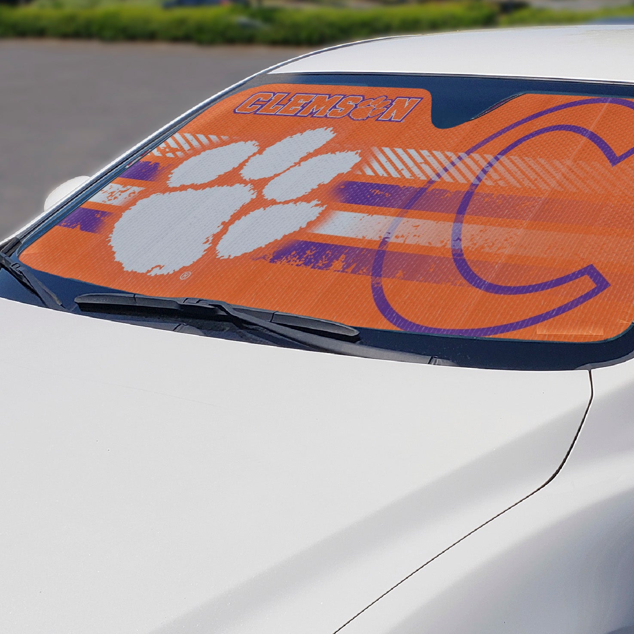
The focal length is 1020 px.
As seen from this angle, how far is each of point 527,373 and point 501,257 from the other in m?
0.38

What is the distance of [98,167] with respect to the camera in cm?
1170

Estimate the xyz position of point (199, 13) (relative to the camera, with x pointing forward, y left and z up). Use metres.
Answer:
(35.27, 4.09, 10.55)

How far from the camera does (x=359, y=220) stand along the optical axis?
7.73 ft

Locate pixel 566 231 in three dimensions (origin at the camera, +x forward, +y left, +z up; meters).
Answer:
(2.13, -0.53, 0.18)

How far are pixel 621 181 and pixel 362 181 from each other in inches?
24.3

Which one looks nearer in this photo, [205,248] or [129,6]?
[205,248]

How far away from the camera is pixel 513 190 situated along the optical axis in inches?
88.6

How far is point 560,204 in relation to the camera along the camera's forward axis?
218 centimetres

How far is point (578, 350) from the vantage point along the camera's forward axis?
187 centimetres

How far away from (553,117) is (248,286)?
822 mm

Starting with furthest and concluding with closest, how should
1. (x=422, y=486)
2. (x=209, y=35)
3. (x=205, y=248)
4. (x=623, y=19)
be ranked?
(x=209, y=35)
(x=623, y=19)
(x=205, y=248)
(x=422, y=486)

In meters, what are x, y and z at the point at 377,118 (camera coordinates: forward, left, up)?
(2.62, -0.16, 0.51)

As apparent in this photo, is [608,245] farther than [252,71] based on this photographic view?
No

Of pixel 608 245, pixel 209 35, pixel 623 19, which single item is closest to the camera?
pixel 608 245

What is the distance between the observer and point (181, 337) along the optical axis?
6.84ft

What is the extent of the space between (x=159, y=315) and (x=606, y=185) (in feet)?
3.31

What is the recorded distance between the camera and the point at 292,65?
10.2ft

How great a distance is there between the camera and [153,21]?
1360 inches

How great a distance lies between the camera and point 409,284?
7.02 ft

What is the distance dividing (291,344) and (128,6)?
38573 mm

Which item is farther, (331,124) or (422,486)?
(331,124)

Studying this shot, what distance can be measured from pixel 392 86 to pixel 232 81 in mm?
18694
